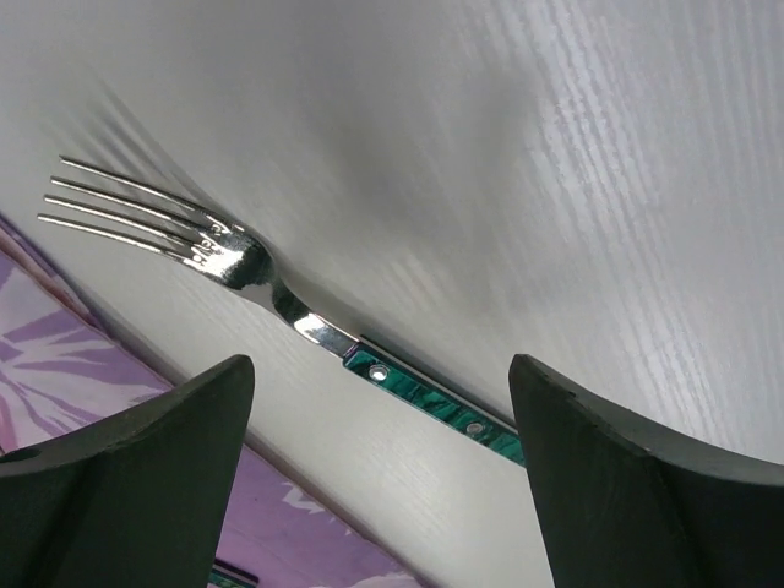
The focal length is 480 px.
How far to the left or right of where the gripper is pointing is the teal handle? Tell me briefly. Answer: 0.003 m left.
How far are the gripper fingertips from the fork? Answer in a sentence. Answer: It's 0.067 m.
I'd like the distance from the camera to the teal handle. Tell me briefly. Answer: Maybe 0.172 m.
